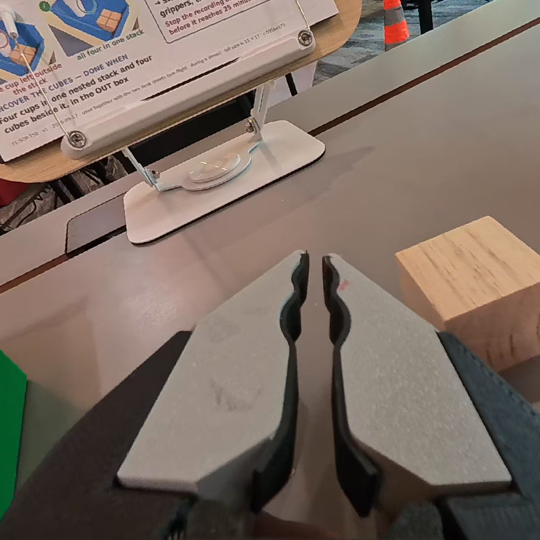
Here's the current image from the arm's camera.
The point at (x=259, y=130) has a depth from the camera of 498 millimeters.
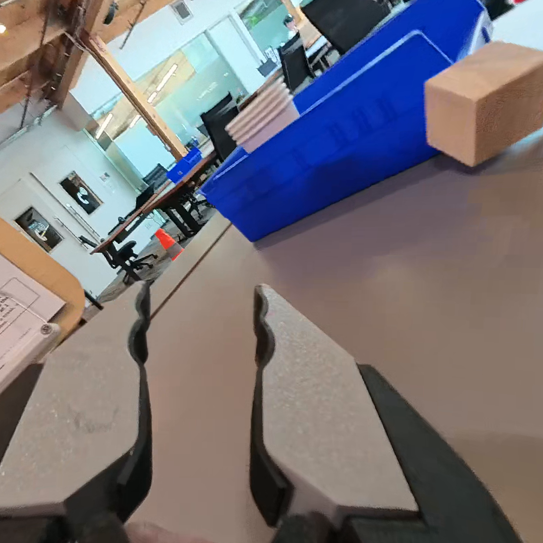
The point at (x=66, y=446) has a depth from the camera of 62 millimeters.
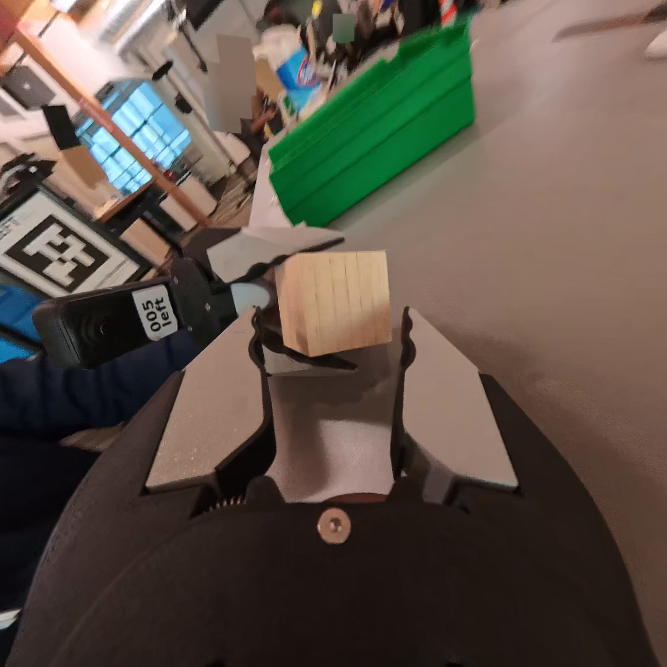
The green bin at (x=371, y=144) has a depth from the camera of 363 millimeters.
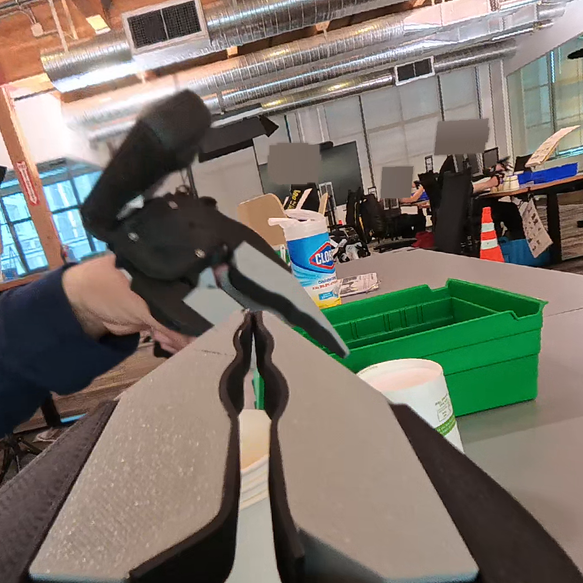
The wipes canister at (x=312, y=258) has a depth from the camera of 923 millimeters.
